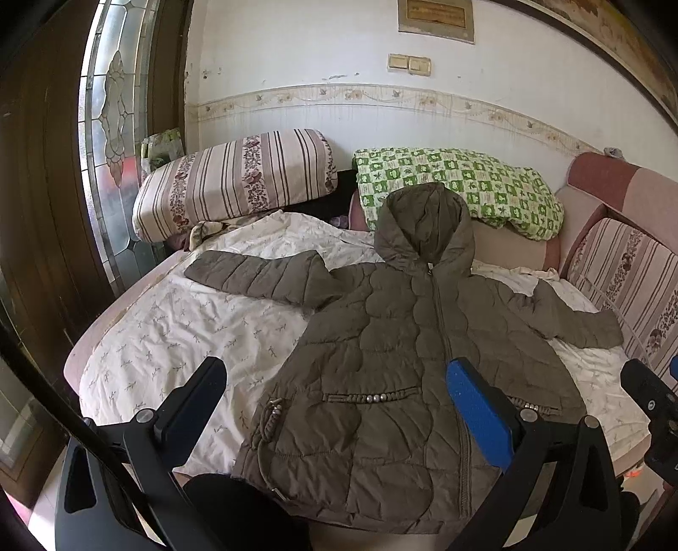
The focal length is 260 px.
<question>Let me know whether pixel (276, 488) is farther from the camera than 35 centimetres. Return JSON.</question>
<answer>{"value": false}</answer>
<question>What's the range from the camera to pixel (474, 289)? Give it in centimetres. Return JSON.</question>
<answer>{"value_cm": 59.5}</answer>
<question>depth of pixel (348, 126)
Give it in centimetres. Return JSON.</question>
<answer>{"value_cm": 93.7}</answer>
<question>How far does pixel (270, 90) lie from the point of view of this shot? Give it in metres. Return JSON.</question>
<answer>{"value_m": 0.899}</answer>
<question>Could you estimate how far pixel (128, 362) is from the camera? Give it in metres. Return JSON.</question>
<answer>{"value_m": 0.346}</answer>
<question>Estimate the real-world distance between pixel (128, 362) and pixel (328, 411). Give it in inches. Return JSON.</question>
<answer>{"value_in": 14.7}</answer>
